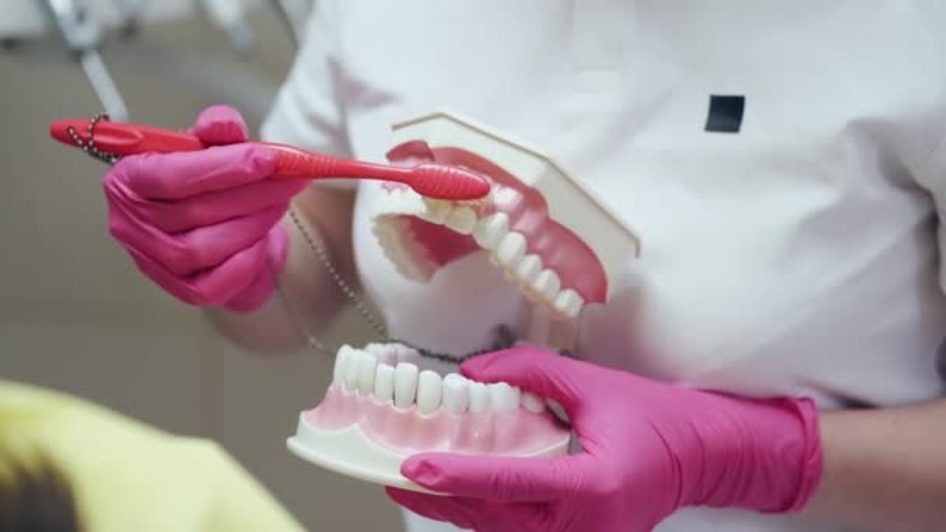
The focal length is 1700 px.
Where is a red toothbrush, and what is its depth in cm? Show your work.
Location: (287, 165)
Edges: (50, 128), (489, 187)
Span in the image = √((489 - 50)² + (187 - 128)²) = 443 px
Physical span ≈ 20.0 cm
Depth = focal length · physical span / span in the image = 1700 · 20.0 / 443 = 76.7 cm
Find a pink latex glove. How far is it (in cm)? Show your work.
Location: (204, 215)
Edges: (162, 154), (263, 301)
Span in the image = √((263 - 162)² + (301 - 154)²) = 178 px
Physical span ≈ 8.7 cm
Depth = focal length · physical span / span in the image = 1700 · 8.7 / 178 = 83.1 cm
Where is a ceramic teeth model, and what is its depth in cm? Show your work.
Location: (416, 416)
Edges: (301, 416), (568, 431)
Span in the image = √((568 - 301)² + (431 - 416)²) = 267 px
Physical span ≈ 11.9 cm
Depth = focal length · physical span / span in the image = 1700 · 11.9 / 267 = 75.8 cm
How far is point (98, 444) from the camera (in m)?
0.703
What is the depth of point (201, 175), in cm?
78.6
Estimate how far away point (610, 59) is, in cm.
82.3
